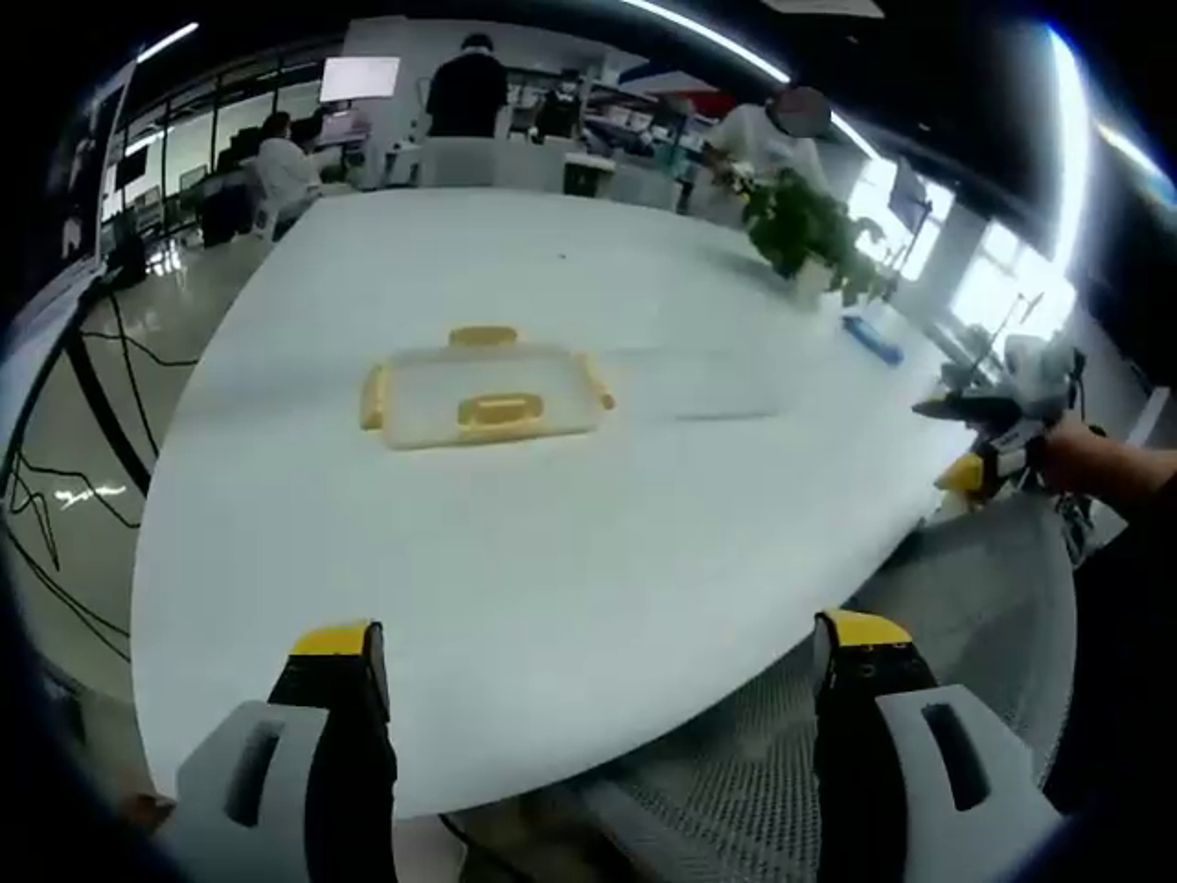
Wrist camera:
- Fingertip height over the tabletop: 9 cm
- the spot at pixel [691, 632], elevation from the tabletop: 0 cm
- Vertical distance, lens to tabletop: 21 cm
